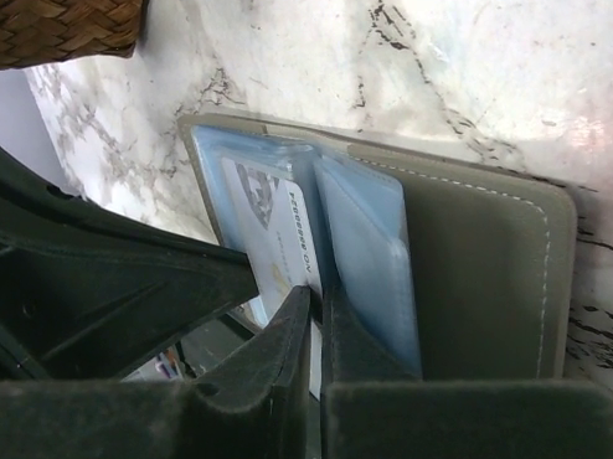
the camera and the surface at (282, 385) more than 10cm apart? True or false? -> False
How far back from the lens is the surface at (353, 63)? Roughly is fine. Tell me briefly. -> Looks like 12cm.
depth of the surface at (509, 246)
Roughly is fine. Tell me briefly. -> The depth is 9cm.
Find which of the surface at (44, 35) and the surface at (413, 185) lies farther from the camera. Tell me briefly. -> I think the surface at (44, 35).
How much more distant from the viewpoint is the surface at (129, 200) than the surface at (313, 30)? Roughly is fine. Tell me briefly. -> Approximately 26cm.
How far are the surface at (282, 385) and the surface at (313, 30) from each other? Roughly is fine. Tell me briefly. -> ~9cm
Measure how far the surface at (44, 35) and the surface at (129, 200) are from each other. Roughly is fine. Tell me briefly. -> Just about 20cm.
Taking depth into account, what's the distance between the surface at (413, 185) and the surface at (509, 246)? Roughly is fine. Tell me briefly. -> 3cm
